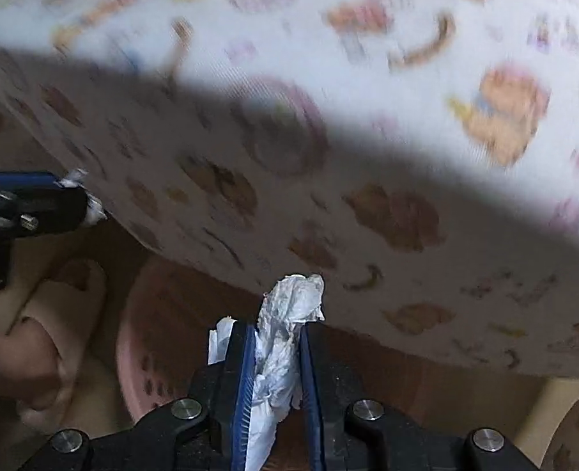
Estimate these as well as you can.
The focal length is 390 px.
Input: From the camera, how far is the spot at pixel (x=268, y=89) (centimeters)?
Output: Around 10.8 centimeters.
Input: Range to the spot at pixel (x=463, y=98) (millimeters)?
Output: Close to 101 millimeters.
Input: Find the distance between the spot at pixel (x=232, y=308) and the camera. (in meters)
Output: Approximately 0.441 meters.
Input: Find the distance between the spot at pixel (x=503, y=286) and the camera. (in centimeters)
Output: 11.6 centimeters.
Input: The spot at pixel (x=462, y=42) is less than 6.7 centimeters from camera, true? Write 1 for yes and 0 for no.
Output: 0
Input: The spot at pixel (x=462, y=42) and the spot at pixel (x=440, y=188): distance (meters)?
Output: It comes to 0.059 meters.
